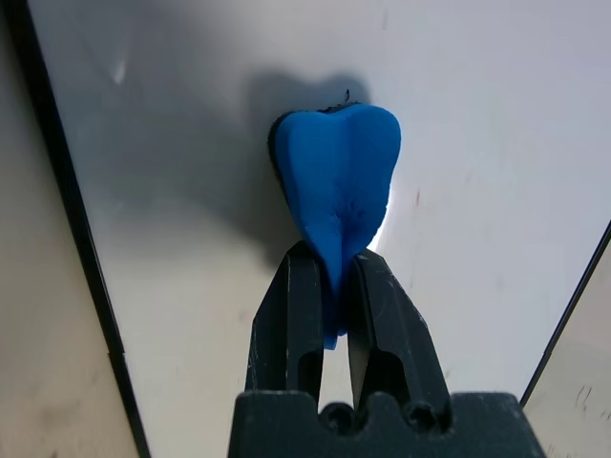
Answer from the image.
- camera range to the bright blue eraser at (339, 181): 0.10 m.
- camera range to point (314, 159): 0.10 m.
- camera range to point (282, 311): 0.09 m.
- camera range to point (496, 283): 0.16 m.
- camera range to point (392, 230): 0.14 m.
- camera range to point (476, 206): 0.14 m.
